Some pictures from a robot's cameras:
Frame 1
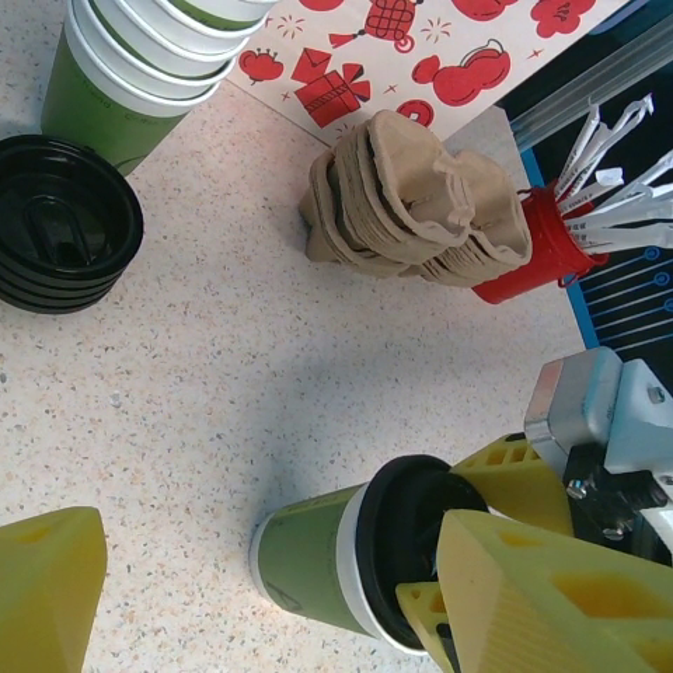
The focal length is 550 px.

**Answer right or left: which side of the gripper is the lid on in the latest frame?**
left

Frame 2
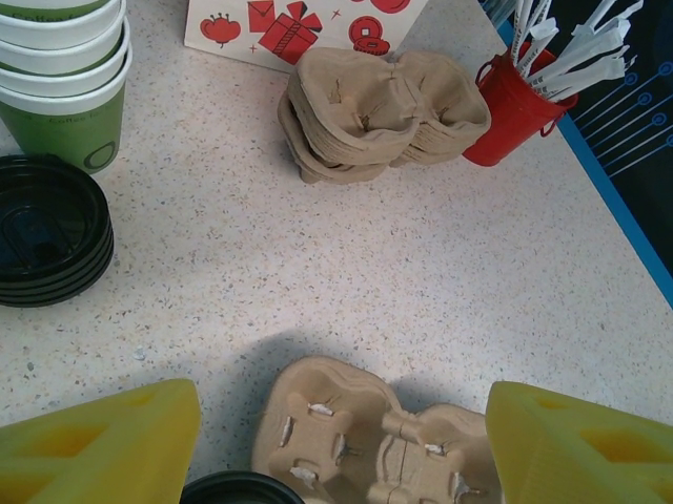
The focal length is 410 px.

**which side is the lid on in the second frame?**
left

